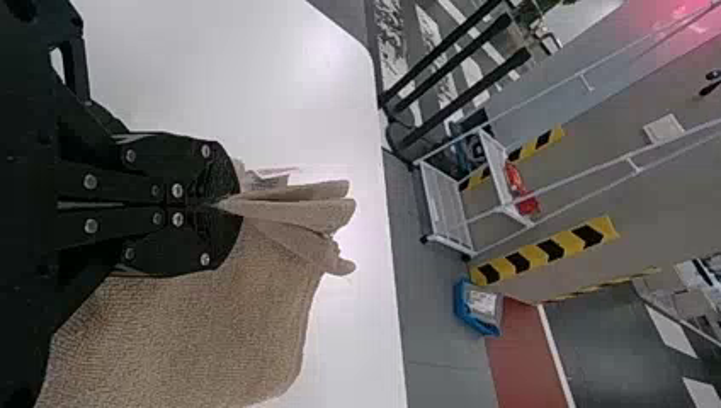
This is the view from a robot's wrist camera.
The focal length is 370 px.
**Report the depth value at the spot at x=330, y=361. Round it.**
0.4m

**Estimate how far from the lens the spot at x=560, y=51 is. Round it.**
2.3m

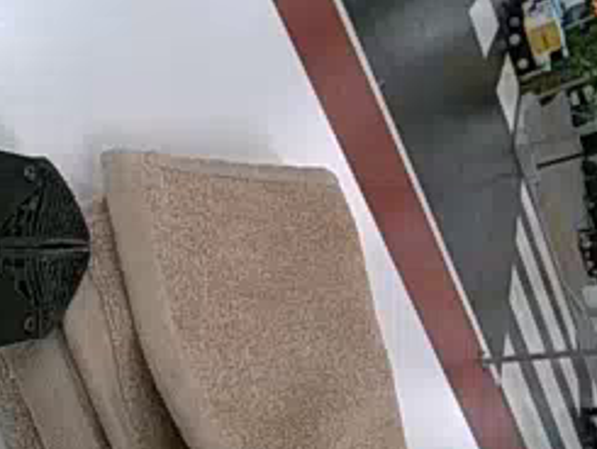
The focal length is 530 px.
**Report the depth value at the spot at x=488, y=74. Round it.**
5.3m

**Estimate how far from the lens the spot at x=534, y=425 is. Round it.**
3.7m

